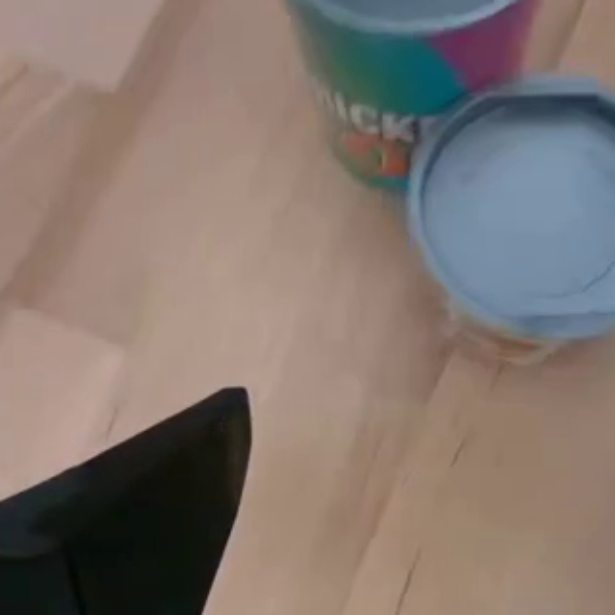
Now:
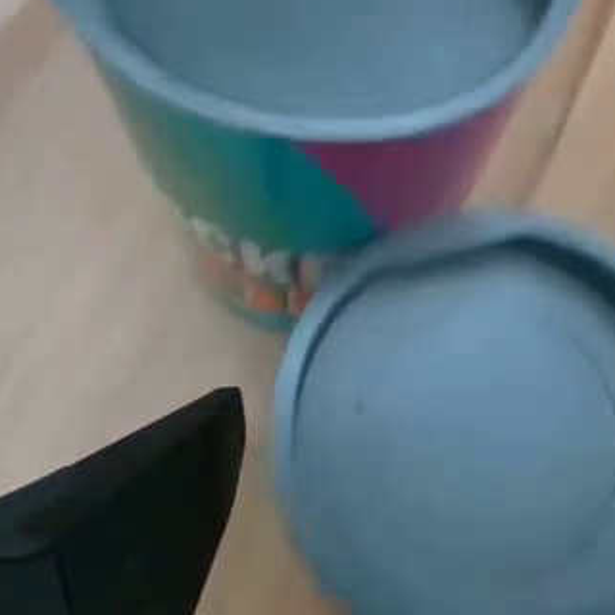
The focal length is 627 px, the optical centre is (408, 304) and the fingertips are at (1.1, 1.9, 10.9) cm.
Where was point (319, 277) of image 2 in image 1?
[427, 134]
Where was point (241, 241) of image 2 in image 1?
[382, 115]
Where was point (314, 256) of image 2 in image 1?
[426, 118]
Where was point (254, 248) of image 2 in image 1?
[391, 118]
